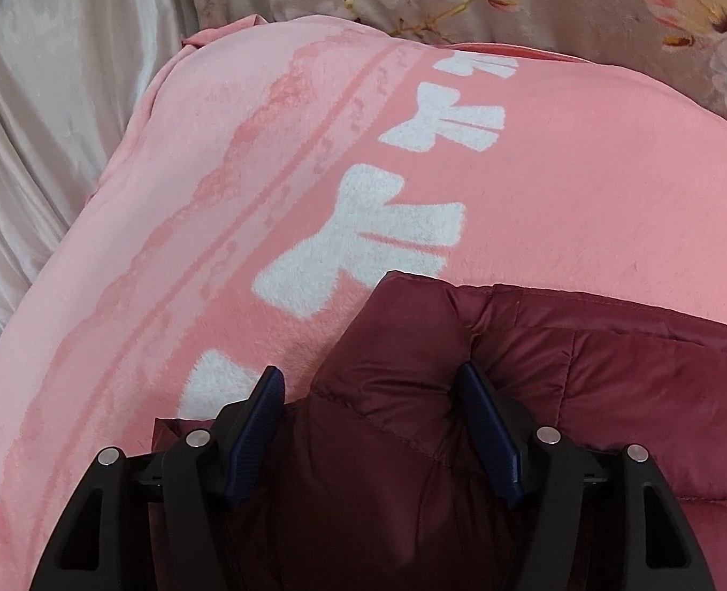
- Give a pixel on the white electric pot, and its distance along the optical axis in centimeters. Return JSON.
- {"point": null, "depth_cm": null}
- Give a pixel on a pink blanket, and its distance along the optical axis in centimeters. Return JSON.
- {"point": [610, 187], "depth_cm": 18.4}
- Compare the depth of point 89,316 and the maroon puffer jacket @ 610,401; which is closer to the camera? Return JSON.
- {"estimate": "maroon puffer jacket @ 610,401"}
